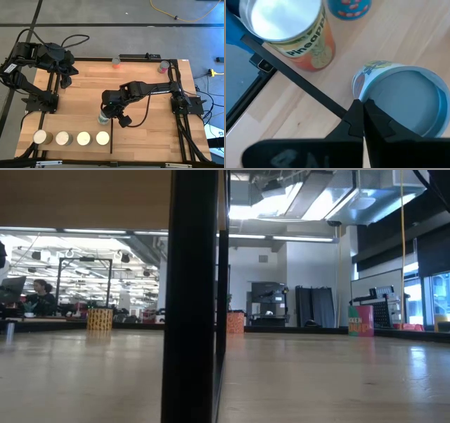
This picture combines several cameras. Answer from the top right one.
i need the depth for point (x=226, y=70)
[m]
Roughly 1.246 metres.
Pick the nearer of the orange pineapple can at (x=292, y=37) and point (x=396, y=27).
The orange pineapple can at (x=292, y=37).
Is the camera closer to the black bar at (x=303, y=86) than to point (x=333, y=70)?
yes
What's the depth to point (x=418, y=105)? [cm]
Around 11.6 centimetres.
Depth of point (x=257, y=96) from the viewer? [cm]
It's 37.7 centimetres away.
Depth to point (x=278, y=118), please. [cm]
36.0 centimetres, roughly.
